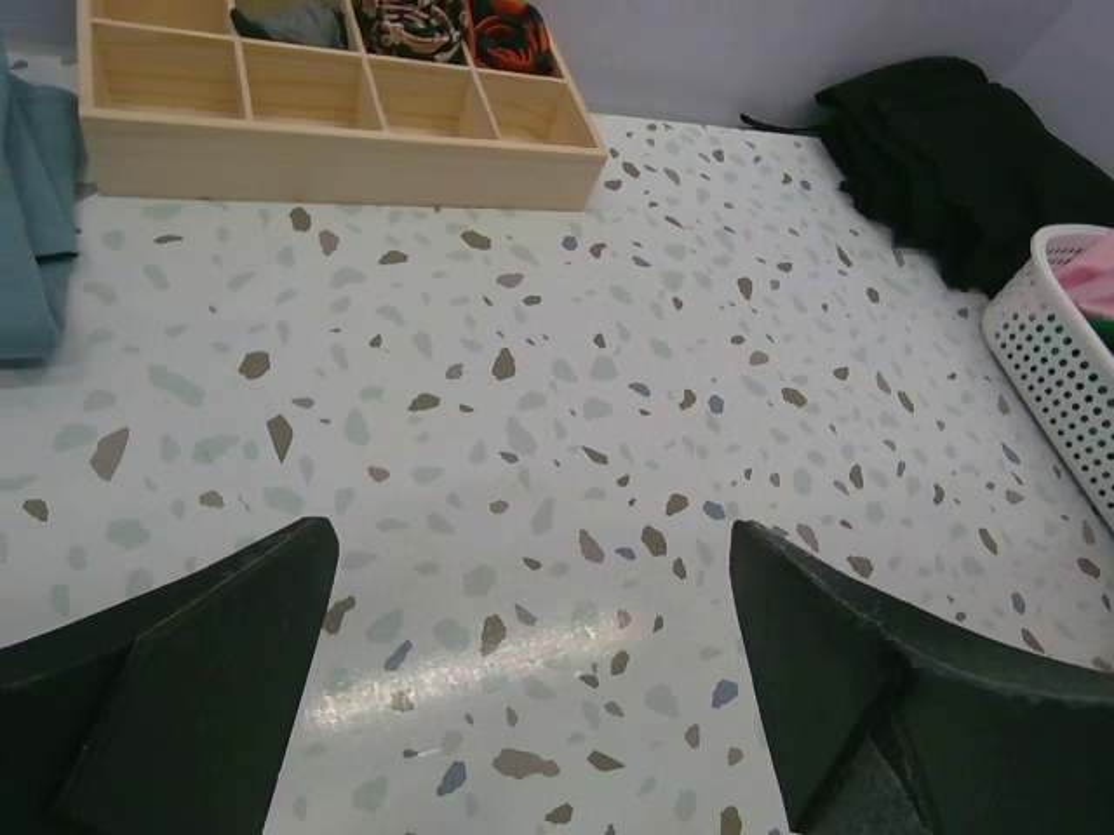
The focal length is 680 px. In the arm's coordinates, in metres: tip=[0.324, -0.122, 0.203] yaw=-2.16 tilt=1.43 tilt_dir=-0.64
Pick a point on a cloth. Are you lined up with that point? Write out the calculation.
Cloth: pixel (40, 129)
Going straight down, the gripper lands at: (408, 702)
Error right in the image ~ -0.233 m
Error up in the image ~ 0.271 m
Image right, in the arm's axes = (cos(yaw), sin(yaw)) = (cos(-2.16), sin(-2.16)) = (-0.556, -0.831)
Image up, in the arm's axes = (-sin(yaw), cos(yaw)) = (0.831, -0.556)
Move = error right * image right + error up * image up = -0.233 * (-0.556, -0.831) + 0.271 * (0.831, -0.556) = (0.355, 0.043) m
Target = tip + move = (0.324, -0.122) + (0.355, 0.043) = (0.679, -0.079) m
Length of the move = sqrt(0.355**2 + 0.043**2) = 0.358 m
Lined up (within 0.02 m)? 0.358 >= 0.02, so no
